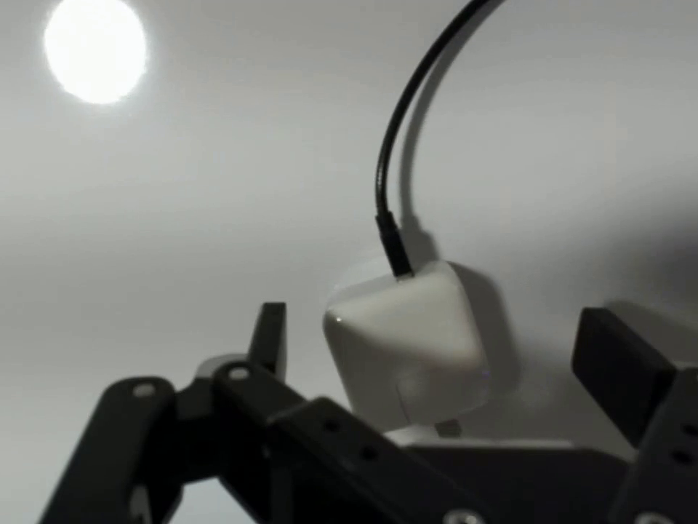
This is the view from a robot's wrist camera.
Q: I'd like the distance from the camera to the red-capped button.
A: I don't see a red-capped button.
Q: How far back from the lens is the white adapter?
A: The camera is 166 millimetres from the white adapter.
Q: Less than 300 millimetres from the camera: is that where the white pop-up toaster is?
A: I can't answer that: there isn't a white pop-up toaster in the photo.
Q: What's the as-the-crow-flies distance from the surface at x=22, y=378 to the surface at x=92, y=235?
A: Looks like 68 millimetres.
